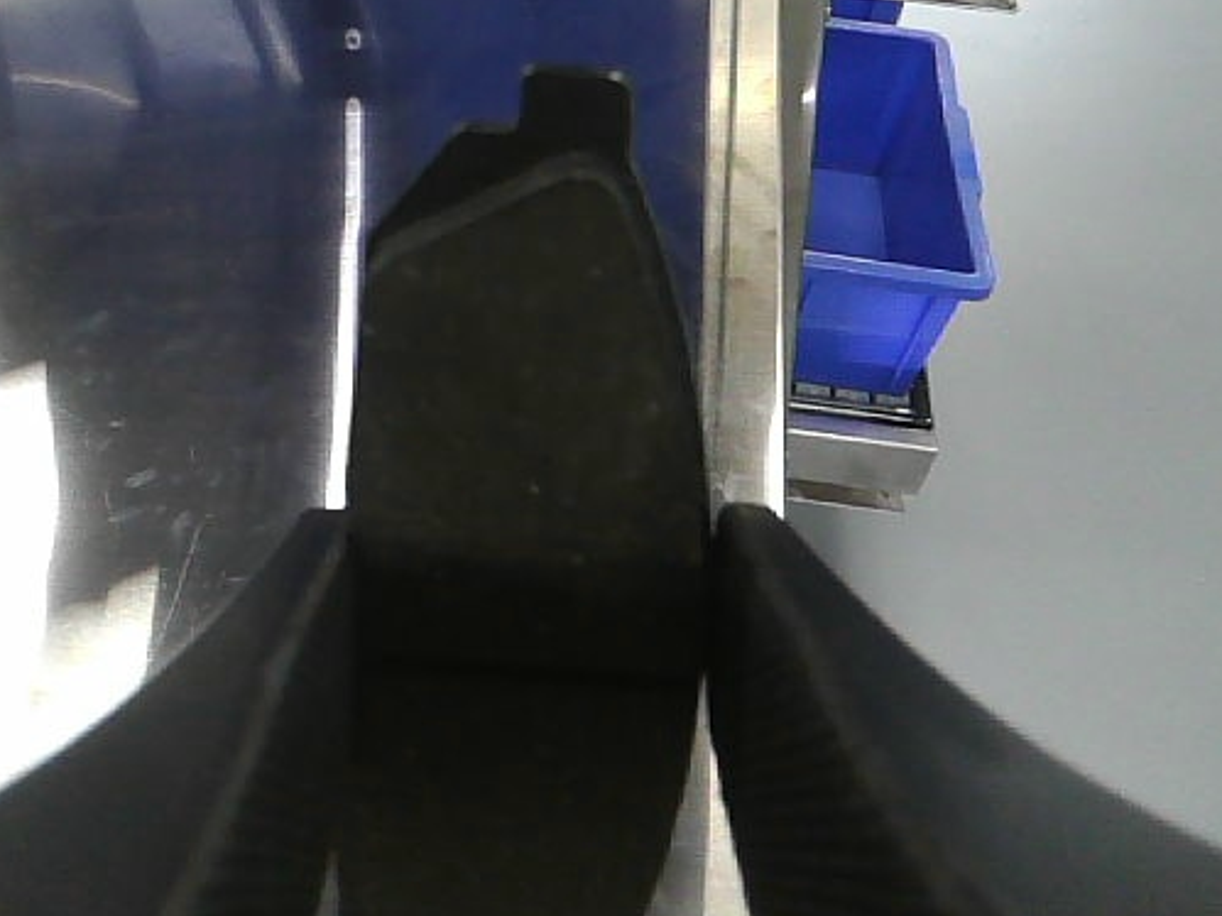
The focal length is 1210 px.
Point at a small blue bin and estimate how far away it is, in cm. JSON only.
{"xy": [895, 233], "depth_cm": 127.2}
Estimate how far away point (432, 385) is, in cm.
11.0
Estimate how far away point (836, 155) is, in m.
1.328
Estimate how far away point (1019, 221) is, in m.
1.617
